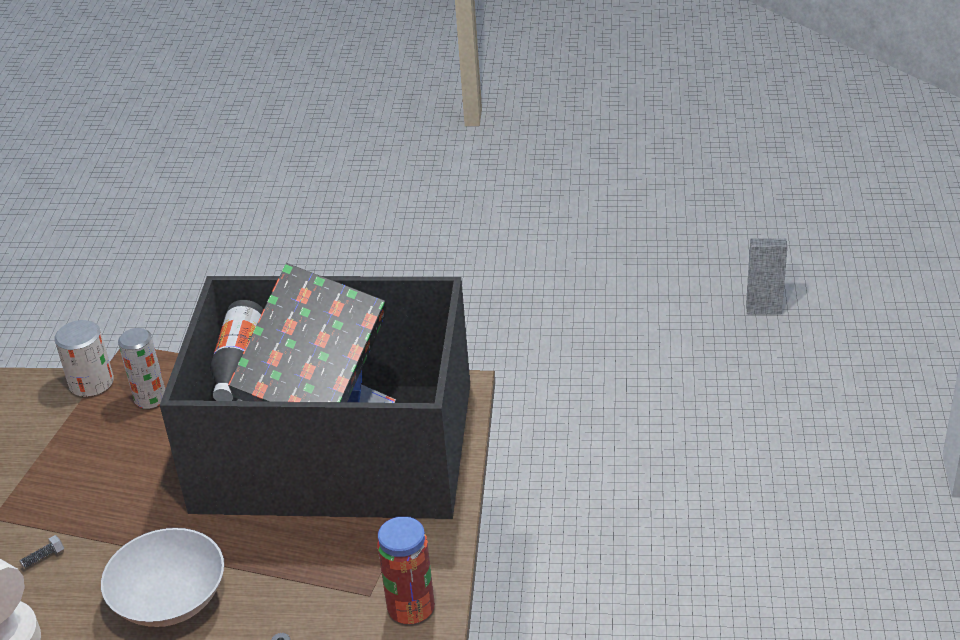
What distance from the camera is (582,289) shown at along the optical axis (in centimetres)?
382.9

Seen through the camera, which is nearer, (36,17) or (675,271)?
(675,271)

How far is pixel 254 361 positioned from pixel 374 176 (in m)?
2.18

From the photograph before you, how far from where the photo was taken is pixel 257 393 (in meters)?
2.15

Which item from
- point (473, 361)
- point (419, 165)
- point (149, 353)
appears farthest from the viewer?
point (419, 165)

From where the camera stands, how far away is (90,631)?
209.0cm

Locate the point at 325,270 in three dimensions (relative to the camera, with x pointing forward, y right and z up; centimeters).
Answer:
(395.8, -40.7, 13.0)

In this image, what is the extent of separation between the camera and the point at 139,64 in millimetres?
4893

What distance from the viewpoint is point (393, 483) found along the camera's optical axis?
2176mm

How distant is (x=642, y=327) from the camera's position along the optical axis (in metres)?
3.70

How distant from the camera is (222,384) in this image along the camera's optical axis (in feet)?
7.26

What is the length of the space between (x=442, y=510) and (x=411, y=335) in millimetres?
312

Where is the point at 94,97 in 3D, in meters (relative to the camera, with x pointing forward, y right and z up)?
(4.743, -1.216, 0.702)

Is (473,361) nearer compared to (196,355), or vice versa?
(196,355)

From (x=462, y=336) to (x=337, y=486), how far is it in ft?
1.03

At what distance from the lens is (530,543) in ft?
10.38

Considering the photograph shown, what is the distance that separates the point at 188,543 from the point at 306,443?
22.6 centimetres
